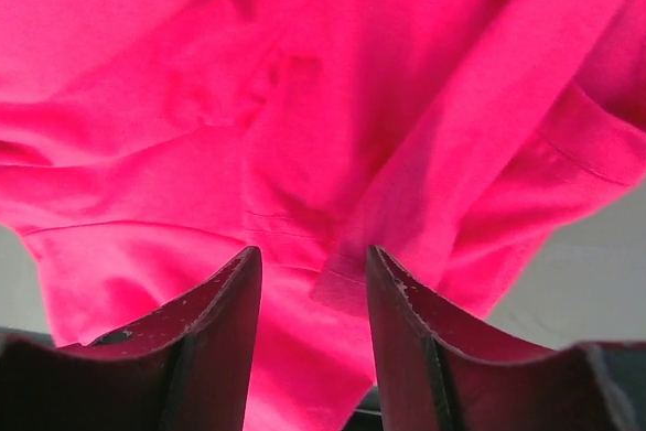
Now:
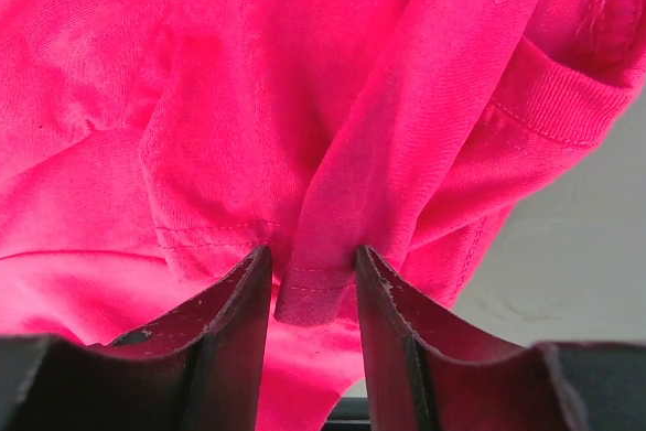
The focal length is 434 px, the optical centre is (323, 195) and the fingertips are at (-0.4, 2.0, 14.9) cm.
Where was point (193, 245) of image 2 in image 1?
[271, 231]
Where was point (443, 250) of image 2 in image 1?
[487, 265]
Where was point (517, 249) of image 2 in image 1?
[552, 270]
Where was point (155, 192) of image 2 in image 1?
[248, 181]
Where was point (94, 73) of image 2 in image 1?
[211, 78]
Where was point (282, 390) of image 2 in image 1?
[323, 370]
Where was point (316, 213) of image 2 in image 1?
[369, 213]
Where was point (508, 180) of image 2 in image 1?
[554, 208]
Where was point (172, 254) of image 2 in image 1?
[252, 236]
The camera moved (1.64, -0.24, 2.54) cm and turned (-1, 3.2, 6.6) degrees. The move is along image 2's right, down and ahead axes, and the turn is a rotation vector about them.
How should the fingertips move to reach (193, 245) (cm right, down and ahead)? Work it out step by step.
In image 1: (271, 231)
Lens distortion: small
Without the rotation = (271, 231) rotated by (1, -3.2, -6.6) degrees = (250, 231)
Shift in x = 250 - 193 = 57 px
Pixels from centre = 250 - 323 = -73 px
Depth = (focal length * move right - pixels from centre * move ahead) / shift = (434 * 1.64 - (-73) * 2.54) / 57 = (711.76 - (-185.42)) / 57 = 897.18 / 57 = 15.7 cm
Right of the camera = (x - centre x) * depth / focal length = (193 - 323) * 15.7 / 434 = -4.7 cm
Down from the camera = (y - centre y) * depth / focal length = (245 - 195) * 15.7 / 434 = 1.8 cm
Offset = (right, down, depth) - fingertips = (-4.7, 1.8, 15.7) - (-0.4, 2.0, 14.9) = (-4.3, -0.2, 0.8) cm
Would closing now pinch that exact spot? maybe
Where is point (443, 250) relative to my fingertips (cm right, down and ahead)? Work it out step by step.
In image 1: (487, 265)
Lens distortion: small
Without the rotation = (487, 265) rotated by (1, -3.2, -6.6) degrees = (466, 238)
Shift in x = 466 - 443 = 23 px
Pixels from centre = 466 - 323 = 143 px
Depth = (focal length * move right - pixels from centre * move ahead) / shift = (434 * 1.64 - 143 * 2.54) / 23 = (711.76 - 363.22) / 23 = 348.54 / 23 = 15.2 cm
Right of the camera = (x - centre x) * depth / focal length = (443 - 323) * 15.2 / 434 = 4.2 cm
Down from the camera = (y - centre y) * depth / focal length = (250 - 195) * 15.2 / 434 = 1.9 cm
Offset = (right, down, depth) - fingertips = (4.2, 1.9, 15.2) - (-0.4, 2.0, 14.9) = (4.6, -0.1, 0.3) cm
Would closing now pinch that exact spot? maybe
